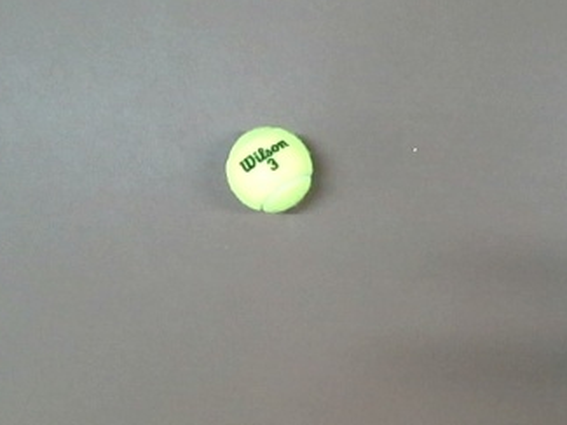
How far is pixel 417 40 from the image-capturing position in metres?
0.580

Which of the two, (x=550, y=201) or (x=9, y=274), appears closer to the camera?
(x=550, y=201)

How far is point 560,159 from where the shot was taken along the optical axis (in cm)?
57.1

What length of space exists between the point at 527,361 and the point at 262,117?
32.0cm

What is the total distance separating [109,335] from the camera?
620mm

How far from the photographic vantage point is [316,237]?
0.597 meters

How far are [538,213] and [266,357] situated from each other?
274mm

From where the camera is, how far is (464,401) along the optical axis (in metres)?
0.589

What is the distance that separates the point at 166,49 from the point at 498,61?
11.09 inches

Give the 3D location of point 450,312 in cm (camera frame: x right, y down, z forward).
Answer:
(15.0, 8.9, 58.7)

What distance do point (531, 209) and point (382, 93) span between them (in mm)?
165

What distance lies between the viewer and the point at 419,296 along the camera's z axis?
1.933 ft

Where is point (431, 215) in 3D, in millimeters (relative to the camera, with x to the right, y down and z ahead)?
(130, 2, 585)

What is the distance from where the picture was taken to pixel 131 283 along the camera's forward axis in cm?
61.6

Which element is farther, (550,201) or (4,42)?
(4,42)

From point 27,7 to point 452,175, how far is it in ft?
1.266

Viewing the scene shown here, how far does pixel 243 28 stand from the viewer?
1.953 ft

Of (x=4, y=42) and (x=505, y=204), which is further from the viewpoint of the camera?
(x=4, y=42)

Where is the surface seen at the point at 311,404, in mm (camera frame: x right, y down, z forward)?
(25, 175, 604)

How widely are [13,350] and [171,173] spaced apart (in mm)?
217

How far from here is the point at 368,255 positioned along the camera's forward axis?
1.944 feet
